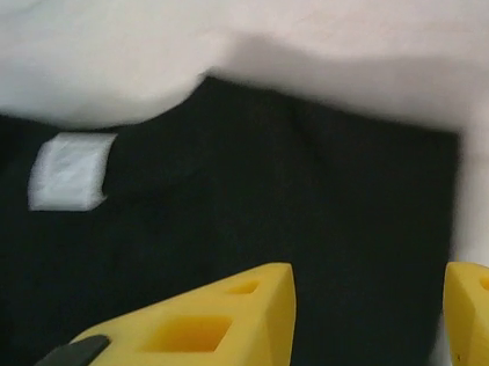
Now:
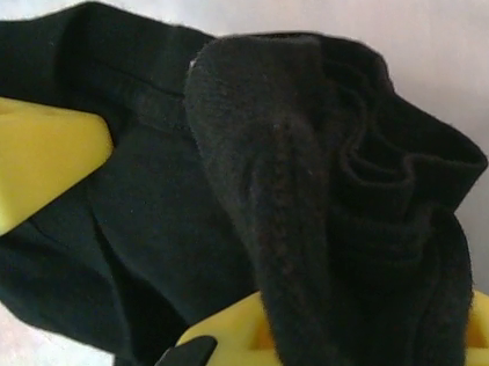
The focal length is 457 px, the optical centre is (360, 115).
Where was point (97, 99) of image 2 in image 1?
moved
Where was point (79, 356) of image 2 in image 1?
out of view
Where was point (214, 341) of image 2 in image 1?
on the gripper
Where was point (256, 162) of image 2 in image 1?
on the gripper
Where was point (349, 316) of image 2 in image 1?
on the gripper
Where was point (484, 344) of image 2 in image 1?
on the gripper
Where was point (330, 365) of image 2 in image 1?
on the gripper
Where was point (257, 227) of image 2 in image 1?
on the gripper
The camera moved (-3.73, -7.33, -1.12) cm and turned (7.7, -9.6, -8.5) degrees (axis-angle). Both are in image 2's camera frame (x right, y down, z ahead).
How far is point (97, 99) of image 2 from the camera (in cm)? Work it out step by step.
Match in image 1: it moved, so can't triangulate
Depth ≈ 14.5 cm
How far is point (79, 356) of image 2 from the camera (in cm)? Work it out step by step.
Match in image 1: out of view, so can't triangulate
Depth ≈ 33.2 cm
